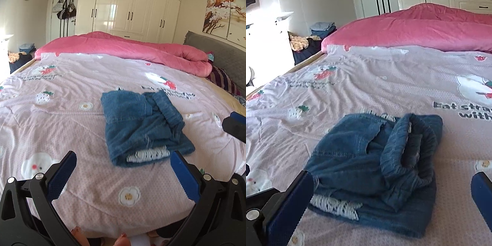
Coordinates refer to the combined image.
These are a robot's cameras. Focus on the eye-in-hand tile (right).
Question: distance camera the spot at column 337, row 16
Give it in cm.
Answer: around 275.5 centimeters

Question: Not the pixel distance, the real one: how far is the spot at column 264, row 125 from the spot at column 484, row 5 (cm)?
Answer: around 272.1 centimeters

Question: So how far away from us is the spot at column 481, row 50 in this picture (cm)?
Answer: around 60.7 centimeters

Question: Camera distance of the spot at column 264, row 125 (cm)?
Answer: around 47.0 centimeters

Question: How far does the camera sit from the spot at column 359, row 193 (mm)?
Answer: around 214 millimeters

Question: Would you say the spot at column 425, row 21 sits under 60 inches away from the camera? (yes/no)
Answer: yes

